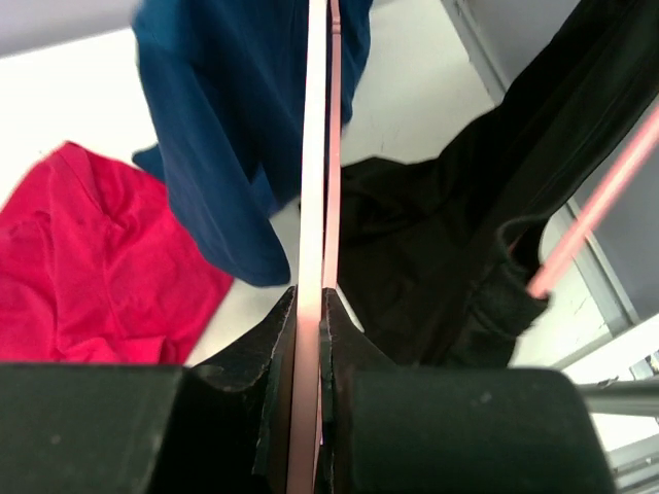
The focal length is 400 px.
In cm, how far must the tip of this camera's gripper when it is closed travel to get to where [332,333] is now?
4.9

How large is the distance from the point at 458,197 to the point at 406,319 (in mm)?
162

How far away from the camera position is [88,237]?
0.449m

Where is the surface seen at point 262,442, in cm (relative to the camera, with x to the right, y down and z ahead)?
(-1.2, 3.3, 7.1)

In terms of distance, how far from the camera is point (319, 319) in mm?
113

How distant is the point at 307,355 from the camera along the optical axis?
11.0cm

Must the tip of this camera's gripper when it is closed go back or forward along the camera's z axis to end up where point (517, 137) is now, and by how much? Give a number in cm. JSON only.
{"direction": "forward", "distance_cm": 23.8}

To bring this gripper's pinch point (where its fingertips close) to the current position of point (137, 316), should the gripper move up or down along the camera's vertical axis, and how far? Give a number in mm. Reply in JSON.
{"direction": "down", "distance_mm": 53}

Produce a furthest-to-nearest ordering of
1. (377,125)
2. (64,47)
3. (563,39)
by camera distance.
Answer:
(64,47) > (377,125) > (563,39)

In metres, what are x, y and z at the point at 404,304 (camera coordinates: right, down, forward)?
(0.081, 0.055, 0.440)

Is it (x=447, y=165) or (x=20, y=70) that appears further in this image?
(x=20, y=70)

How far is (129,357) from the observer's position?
39.7cm

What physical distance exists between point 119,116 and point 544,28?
0.561 meters

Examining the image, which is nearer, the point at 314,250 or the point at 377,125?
the point at 314,250

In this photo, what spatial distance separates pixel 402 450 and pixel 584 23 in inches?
15.73

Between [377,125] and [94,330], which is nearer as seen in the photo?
[94,330]

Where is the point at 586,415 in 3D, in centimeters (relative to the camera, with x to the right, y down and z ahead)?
(2.1, 1.3, 3.2)

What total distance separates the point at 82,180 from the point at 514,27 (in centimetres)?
59.7

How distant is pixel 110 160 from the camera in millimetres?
505

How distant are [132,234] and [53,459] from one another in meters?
0.484

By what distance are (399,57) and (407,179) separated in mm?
206

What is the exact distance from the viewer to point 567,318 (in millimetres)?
457

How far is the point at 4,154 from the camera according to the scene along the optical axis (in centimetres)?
52.0

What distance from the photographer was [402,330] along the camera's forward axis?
43.0 centimetres

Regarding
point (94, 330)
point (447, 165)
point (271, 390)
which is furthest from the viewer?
point (447, 165)

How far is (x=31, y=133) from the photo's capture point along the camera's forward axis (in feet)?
1.737

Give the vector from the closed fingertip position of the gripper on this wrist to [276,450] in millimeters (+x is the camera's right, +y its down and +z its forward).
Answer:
(-5, 27, -61)
